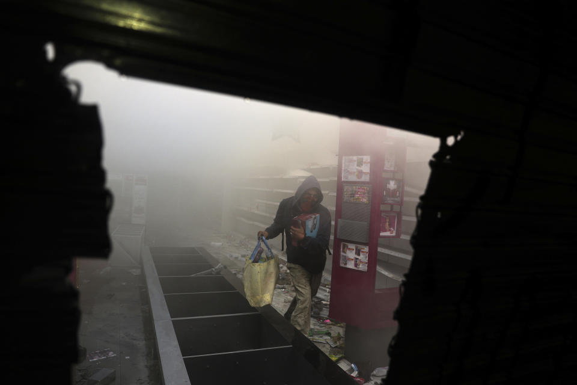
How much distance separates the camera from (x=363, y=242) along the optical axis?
13.8 feet

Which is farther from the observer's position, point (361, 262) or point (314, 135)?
point (314, 135)

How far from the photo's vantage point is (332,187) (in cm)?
852

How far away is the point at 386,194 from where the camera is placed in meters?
4.39

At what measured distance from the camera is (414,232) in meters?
1.05

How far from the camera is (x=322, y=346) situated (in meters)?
4.45

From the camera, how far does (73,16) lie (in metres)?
0.67

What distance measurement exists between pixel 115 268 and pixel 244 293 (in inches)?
164

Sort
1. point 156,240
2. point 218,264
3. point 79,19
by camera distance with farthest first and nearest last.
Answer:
point 156,240 → point 218,264 → point 79,19

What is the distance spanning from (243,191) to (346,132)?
9.42 m

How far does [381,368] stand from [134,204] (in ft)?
29.9

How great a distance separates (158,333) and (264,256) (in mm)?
1441

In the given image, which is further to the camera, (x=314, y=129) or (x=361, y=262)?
(x=314, y=129)

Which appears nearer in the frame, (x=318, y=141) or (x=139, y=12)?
(x=139, y=12)

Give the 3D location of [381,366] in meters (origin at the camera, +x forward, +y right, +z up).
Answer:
(3.99, 1.09, -2.04)

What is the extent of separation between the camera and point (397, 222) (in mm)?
4531

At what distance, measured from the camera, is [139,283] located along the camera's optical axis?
6.70 m

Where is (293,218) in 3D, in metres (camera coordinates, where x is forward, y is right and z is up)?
(4.62, 0.07, -0.36)

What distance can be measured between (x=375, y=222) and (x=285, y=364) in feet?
6.54

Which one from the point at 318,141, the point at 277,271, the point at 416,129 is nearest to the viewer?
the point at 416,129

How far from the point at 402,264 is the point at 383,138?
2.87 m

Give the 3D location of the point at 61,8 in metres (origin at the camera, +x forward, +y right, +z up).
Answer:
(0.66, -0.44, 0.36)

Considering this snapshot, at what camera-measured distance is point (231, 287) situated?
4.98m
